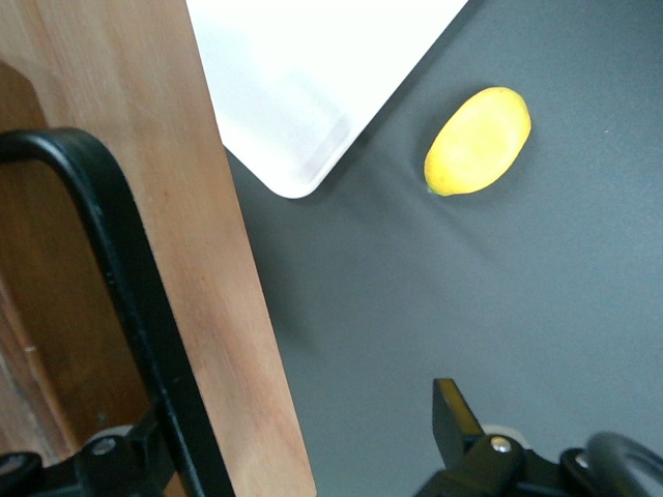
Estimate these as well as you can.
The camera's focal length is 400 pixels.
Is the cream tray at (311,72) more distant from the camera than 16 centimetres? Return a boolean. True
What's the distance to the handle at (114,259) from the camera position (centimetres)? No need to be exact. Don't use digits. Nine centimetres
camera distance: the surface at (535,325) less than the yellow lemon at (479,141)? Return a boolean. False
Roughly how far is the surface at (123,379) from the yellow lemon at (479,141) in the actual scene (centimetres)? No need to be exact. Don't use digits. Twenty-five centimetres
How far into the scene is the surface at (456,204), counting from the camera (centimetres)? No need to be exact. Don't use digits. Thirty-three centimetres
how much further is the surface at (306,45) than the surface at (123,379) from the cam
In centimetres, please. No need to be exact. Don't use digits. Nineteen centimetres
